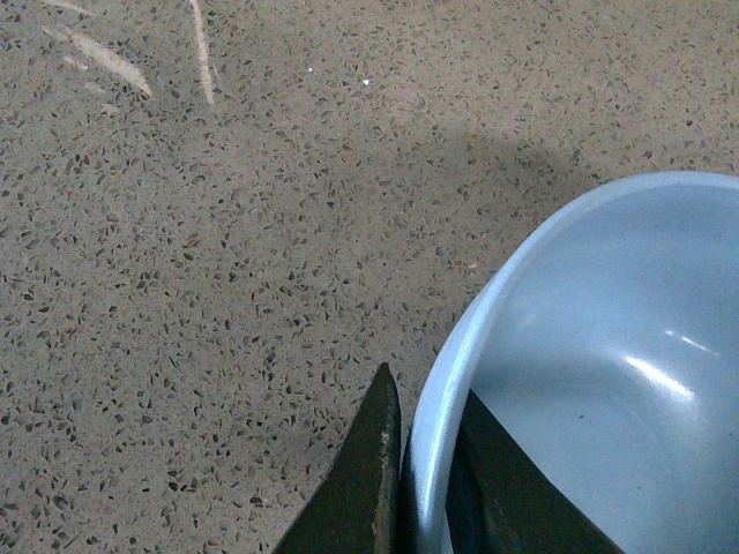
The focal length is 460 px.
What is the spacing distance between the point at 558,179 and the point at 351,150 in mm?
75

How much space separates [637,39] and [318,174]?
0.15m

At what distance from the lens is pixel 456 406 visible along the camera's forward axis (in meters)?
0.07

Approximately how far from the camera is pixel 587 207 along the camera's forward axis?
0.283ft

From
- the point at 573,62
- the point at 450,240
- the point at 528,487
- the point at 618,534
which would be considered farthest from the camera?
the point at 573,62

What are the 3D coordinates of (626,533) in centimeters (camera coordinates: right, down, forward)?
(6.9, 6.7, 12.2)

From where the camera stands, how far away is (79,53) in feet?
0.52

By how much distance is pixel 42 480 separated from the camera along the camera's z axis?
12.0 cm

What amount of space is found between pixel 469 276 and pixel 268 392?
0.07 m

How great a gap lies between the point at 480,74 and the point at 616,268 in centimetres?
9.7

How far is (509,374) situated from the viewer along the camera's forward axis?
0.415 ft

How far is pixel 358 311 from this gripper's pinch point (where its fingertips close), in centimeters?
4.6

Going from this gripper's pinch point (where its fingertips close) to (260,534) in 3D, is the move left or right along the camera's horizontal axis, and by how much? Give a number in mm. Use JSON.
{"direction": "left", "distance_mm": 38}

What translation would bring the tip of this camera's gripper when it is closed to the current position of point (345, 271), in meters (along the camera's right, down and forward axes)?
(-0.016, -0.025, 0.045)

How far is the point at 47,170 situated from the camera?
0.473 feet

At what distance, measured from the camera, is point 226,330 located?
0.14 m

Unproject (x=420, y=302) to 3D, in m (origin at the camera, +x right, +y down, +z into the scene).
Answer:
(0.016, 0.006, 0.147)

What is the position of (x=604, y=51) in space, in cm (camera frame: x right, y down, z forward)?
(9.6, -9.5, 18.7)

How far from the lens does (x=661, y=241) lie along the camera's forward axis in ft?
0.38

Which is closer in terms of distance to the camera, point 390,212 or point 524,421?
point 524,421

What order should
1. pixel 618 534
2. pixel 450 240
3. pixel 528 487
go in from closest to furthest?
pixel 528 487 → pixel 618 534 → pixel 450 240

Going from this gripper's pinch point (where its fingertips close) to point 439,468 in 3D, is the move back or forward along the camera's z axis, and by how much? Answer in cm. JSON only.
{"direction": "back", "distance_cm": 3.2}

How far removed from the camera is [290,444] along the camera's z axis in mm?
130

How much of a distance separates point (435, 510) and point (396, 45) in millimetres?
165

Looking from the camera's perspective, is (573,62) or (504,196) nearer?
(504,196)

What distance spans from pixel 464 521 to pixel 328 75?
15.0 centimetres

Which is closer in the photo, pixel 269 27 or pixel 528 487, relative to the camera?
pixel 528 487
